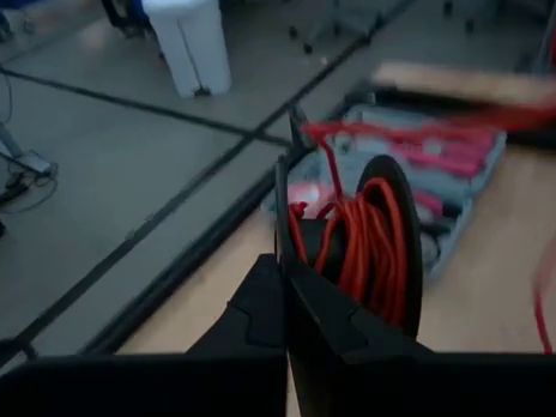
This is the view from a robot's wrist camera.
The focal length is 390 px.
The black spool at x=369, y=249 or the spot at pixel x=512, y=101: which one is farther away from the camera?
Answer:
The spot at pixel x=512, y=101
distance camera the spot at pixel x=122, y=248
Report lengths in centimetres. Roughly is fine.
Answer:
Approximately 160 cm
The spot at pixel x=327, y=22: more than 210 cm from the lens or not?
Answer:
Yes
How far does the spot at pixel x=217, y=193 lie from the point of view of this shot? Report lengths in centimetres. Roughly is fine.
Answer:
Approximately 177 cm
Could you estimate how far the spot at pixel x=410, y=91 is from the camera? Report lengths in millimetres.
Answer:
Approximately 604 mm
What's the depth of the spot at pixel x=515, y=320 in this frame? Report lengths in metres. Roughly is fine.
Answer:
Approximately 0.34 m
